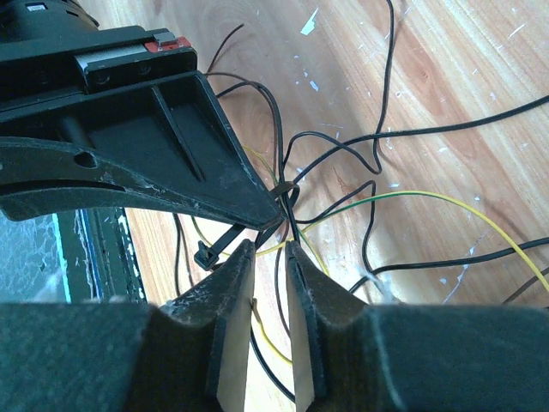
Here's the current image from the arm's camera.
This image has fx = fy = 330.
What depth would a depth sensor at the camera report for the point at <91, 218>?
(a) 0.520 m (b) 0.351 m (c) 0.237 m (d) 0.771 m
b
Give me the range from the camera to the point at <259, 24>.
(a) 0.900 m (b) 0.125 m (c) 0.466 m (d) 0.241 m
d
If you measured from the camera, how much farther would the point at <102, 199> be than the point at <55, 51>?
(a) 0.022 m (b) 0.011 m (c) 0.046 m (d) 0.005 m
a
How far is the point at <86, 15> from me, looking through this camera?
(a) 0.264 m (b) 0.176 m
b
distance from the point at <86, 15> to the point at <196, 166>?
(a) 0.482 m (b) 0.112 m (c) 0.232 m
b
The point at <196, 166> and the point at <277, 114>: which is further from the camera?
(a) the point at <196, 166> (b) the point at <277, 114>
b
